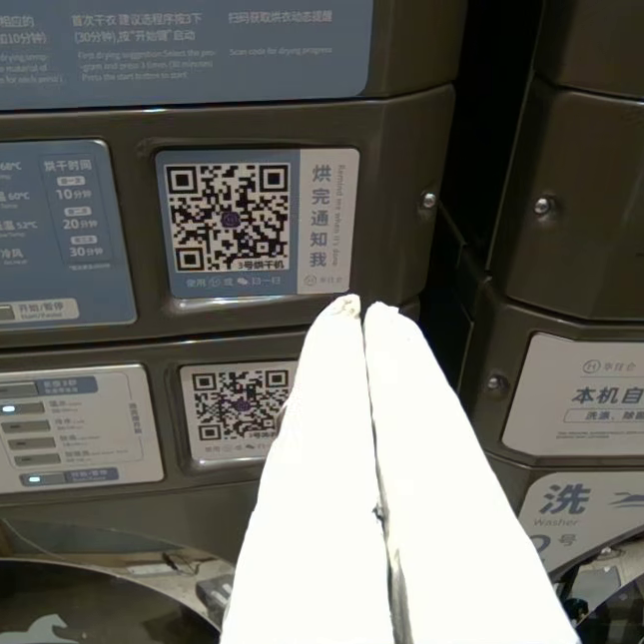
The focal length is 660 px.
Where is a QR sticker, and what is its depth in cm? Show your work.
Location: (228, 198)
Edges: (169, 219), (292, 215)
Apparent size = √((292 - 169)² + (219 - 215)²) = 123 px
Actual size ≈ 6.3 cm
Distance = focal length · actual size / apparent size = 660 · 6.3 / 123 = 33.8 cm
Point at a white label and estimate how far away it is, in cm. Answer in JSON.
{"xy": [614, 397], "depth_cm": 44.2}
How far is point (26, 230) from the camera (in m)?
0.323
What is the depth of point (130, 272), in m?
0.347
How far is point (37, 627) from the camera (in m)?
0.591
